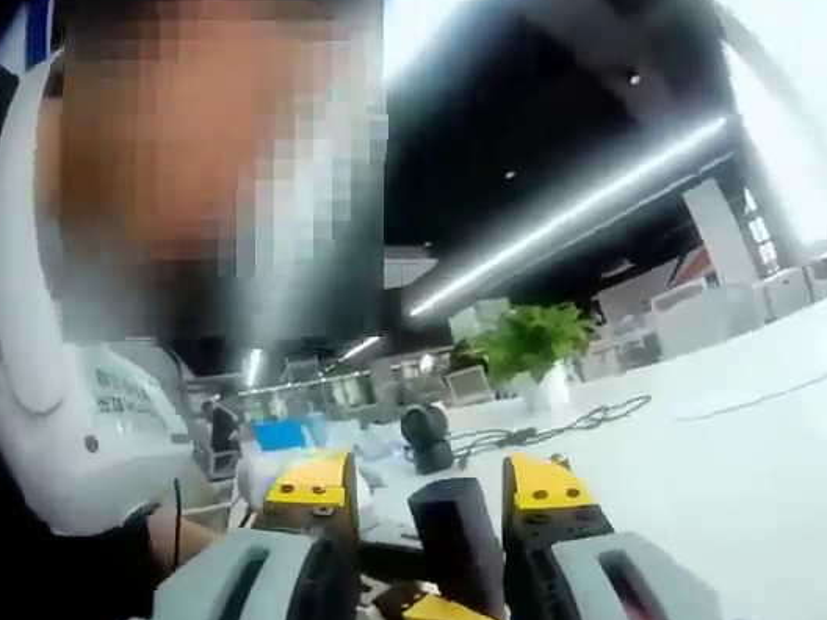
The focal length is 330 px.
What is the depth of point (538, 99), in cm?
228.4
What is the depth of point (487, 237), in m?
4.452
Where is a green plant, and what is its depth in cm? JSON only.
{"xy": [531, 337], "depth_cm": 89.9}
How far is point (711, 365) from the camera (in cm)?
58.1
